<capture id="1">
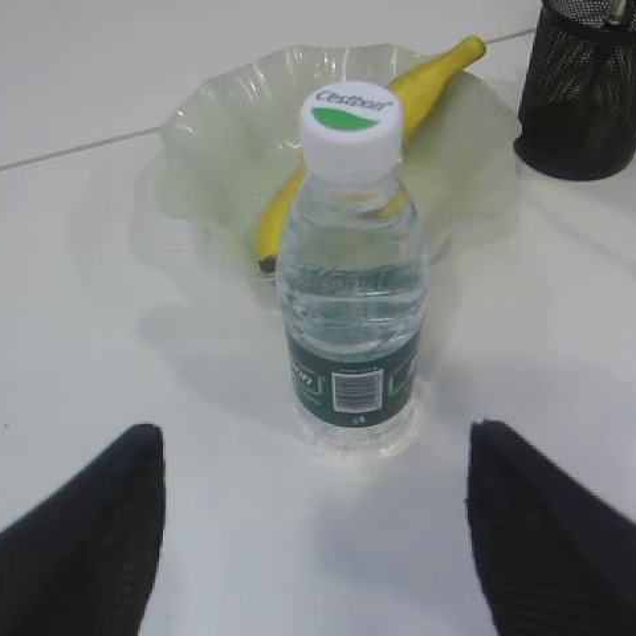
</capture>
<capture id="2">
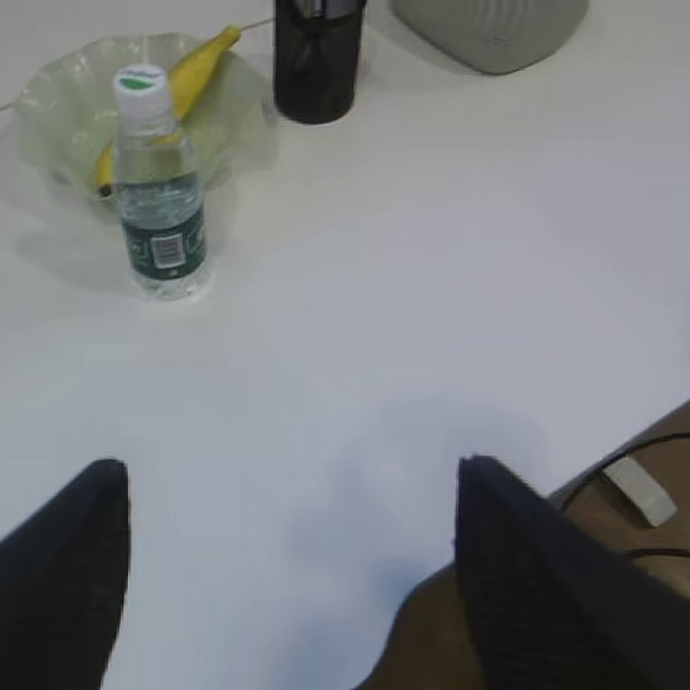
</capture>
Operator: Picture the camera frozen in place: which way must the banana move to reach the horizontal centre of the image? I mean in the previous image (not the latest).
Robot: left
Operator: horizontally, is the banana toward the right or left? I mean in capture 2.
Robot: left
